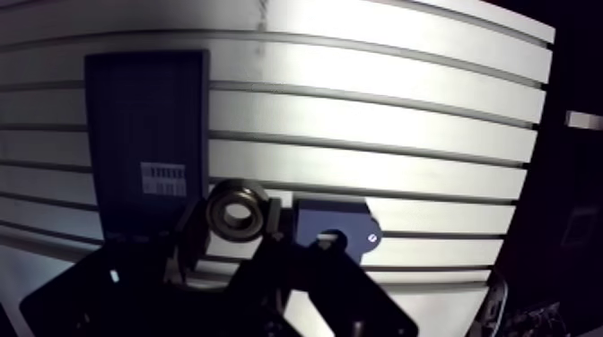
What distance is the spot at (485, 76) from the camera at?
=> The spot at (485, 76) sits about 315mm away.
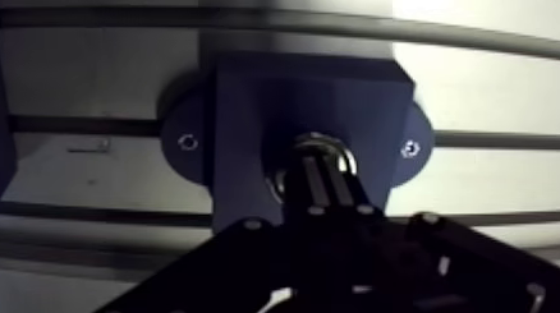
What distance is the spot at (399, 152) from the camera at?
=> The spot at (399, 152) sits about 195mm away.
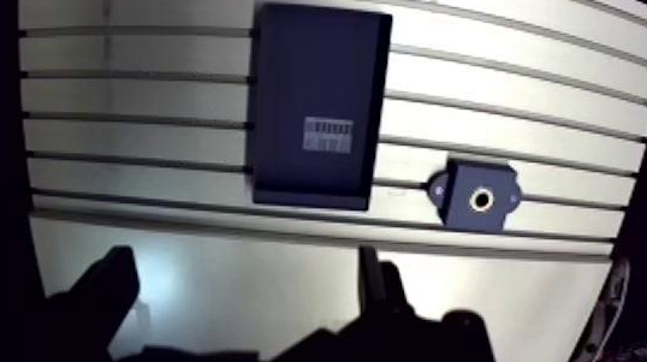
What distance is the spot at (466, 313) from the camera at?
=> The spot at (466, 313) sits about 117mm away.
